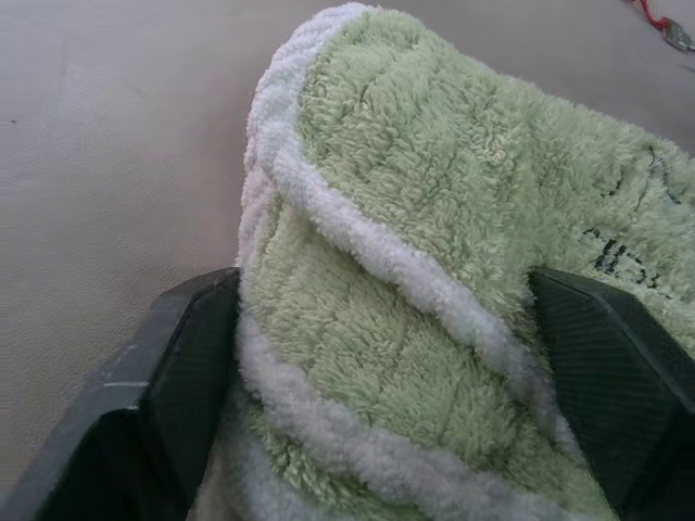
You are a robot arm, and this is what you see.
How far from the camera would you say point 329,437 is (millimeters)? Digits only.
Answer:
74
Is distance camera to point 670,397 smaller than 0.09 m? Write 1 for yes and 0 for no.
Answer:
1
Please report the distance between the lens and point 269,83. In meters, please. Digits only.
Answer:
0.092
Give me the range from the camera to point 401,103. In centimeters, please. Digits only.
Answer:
9.5
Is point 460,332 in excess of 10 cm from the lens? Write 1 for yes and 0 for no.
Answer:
0
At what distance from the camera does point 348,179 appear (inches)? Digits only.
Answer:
3.4
